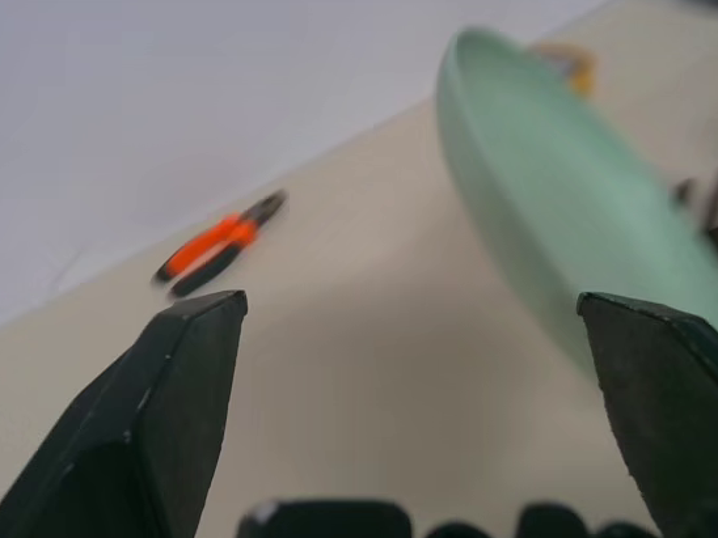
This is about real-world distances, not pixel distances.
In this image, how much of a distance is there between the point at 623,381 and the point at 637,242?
0.209 metres

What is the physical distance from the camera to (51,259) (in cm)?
49.4

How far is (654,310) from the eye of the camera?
0.264 feet

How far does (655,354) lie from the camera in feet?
0.254

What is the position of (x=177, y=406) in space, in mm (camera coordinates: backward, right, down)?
(-69, -24, 18)

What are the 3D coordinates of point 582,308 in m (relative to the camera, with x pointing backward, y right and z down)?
(-0.105, 0.046, 0.008)

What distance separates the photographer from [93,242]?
20.02 inches

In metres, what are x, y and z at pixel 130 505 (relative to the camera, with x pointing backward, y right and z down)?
(-0.062, -0.027, 0.029)

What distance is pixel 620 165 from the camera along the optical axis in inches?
11.07

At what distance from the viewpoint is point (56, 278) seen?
0.504 meters

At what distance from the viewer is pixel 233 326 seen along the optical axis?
9.6 cm

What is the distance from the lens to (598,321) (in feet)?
0.322

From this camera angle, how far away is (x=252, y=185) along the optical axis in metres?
0.571

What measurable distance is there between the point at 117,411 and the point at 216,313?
0.087 feet
